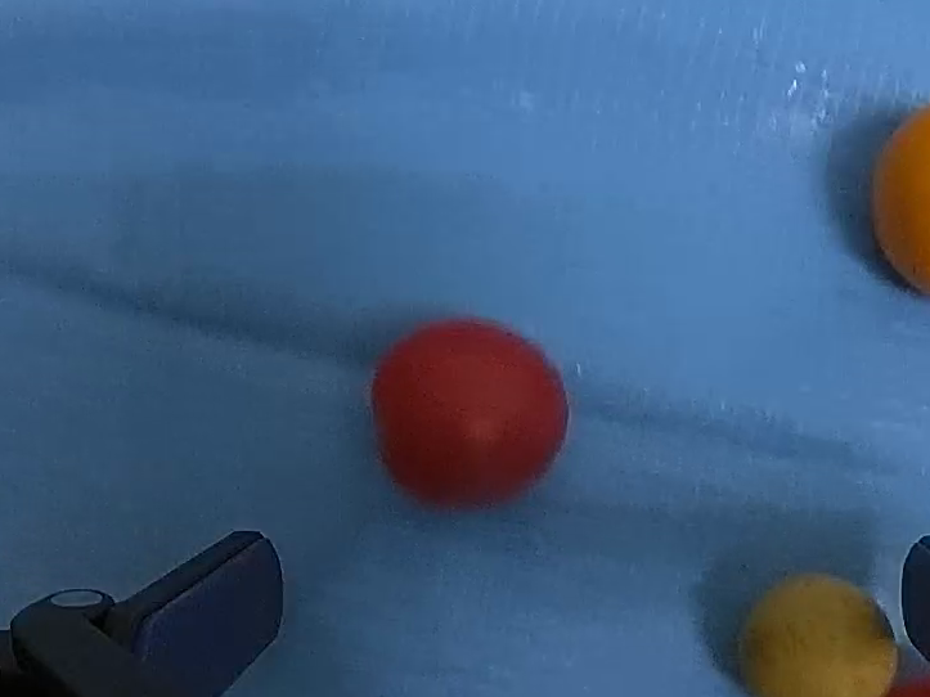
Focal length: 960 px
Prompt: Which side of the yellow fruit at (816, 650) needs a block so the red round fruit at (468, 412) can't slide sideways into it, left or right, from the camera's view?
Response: left

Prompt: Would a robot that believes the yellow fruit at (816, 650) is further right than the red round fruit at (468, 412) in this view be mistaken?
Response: no

